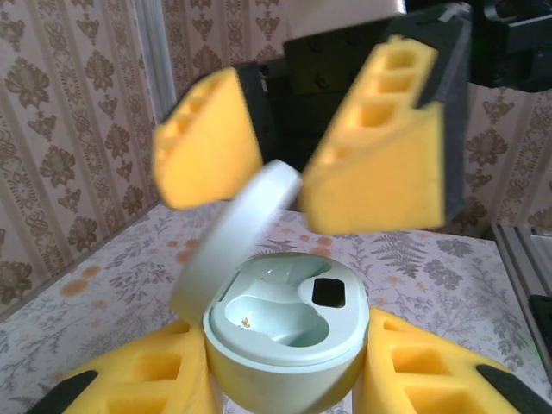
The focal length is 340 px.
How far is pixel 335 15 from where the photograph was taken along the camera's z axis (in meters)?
0.140

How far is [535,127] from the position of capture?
0.573 metres

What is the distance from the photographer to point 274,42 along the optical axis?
0.649 metres

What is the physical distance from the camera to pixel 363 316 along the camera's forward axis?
0.075 m

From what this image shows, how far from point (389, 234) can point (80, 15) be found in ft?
2.215

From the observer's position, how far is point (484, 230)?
68.3 cm

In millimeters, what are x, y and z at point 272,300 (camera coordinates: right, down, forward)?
(-1, 23, 83)

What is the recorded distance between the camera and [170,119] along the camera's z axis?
0.443 ft

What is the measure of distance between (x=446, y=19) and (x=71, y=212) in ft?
2.182

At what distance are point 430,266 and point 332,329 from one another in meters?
0.556

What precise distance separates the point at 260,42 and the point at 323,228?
663mm

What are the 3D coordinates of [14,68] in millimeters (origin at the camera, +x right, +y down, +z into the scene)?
(-385, -202, 484)

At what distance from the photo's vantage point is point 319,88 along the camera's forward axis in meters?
0.147

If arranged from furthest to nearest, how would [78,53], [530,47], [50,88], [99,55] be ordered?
[99,55], [78,53], [50,88], [530,47]

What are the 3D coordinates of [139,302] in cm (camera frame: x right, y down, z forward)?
(-21.1, 14.3, 50.6)

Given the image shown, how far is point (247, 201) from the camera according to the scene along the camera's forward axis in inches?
2.95

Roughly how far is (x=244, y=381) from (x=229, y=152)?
94mm

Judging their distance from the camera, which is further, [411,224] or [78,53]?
[78,53]

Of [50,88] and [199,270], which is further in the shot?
[50,88]

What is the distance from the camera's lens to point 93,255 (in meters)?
0.609

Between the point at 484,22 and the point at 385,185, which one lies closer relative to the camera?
the point at 385,185

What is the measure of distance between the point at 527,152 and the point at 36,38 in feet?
2.730

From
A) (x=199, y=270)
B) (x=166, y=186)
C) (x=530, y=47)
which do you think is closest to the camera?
(x=199, y=270)
